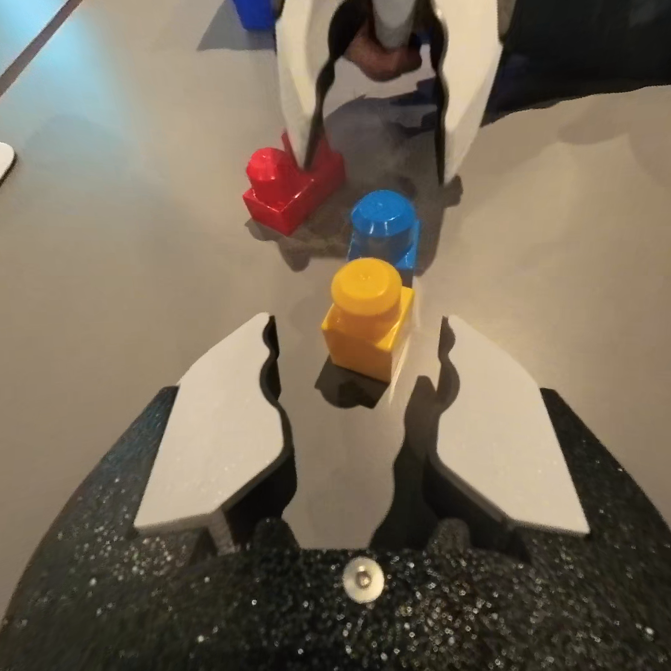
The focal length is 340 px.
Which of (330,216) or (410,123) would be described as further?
(410,123)

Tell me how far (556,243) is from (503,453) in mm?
172

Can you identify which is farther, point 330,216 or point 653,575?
point 330,216

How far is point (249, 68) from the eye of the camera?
32.3 cm

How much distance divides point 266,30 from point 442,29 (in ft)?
0.968

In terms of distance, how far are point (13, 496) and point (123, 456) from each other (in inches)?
5.74

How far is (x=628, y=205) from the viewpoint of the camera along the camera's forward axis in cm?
19.8

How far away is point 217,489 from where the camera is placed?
0.219 feet

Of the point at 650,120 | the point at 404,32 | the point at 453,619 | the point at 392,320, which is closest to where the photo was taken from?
the point at 453,619

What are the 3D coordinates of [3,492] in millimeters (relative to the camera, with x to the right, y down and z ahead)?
(-151, 72, 168)

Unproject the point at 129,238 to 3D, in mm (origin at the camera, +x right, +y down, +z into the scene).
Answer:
(-134, -63, 237)

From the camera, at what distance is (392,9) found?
0.579 ft

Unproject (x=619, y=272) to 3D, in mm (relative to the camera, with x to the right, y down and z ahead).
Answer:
(155, -34, 178)

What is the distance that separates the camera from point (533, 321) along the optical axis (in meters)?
0.171

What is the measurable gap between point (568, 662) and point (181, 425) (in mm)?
78

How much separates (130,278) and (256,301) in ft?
0.274

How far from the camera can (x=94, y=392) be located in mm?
187

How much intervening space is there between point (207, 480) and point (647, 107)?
0.358 meters

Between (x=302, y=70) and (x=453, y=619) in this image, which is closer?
(x=453, y=619)

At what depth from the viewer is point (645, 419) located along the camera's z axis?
142 millimetres

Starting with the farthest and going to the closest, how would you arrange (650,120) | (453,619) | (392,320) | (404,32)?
(650,120) > (404,32) > (392,320) > (453,619)

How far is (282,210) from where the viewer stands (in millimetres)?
204

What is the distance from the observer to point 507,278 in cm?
18.6
